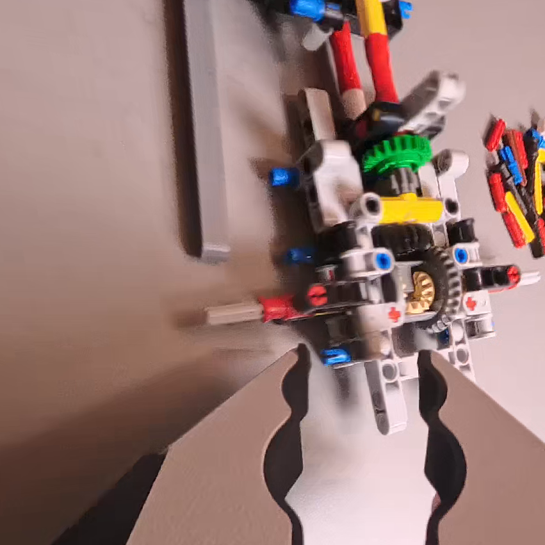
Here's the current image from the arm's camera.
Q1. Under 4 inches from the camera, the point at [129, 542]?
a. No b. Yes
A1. b. Yes

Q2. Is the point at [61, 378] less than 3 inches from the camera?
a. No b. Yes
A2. a. No

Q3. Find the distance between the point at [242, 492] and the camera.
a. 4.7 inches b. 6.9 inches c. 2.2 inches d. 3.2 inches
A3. d. 3.2 inches

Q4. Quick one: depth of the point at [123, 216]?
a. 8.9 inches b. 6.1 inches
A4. b. 6.1 inches

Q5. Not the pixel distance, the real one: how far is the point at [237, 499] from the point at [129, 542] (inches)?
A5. 0.7 inches

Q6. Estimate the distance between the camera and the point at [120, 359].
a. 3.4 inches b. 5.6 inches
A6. b. 5.6 inches

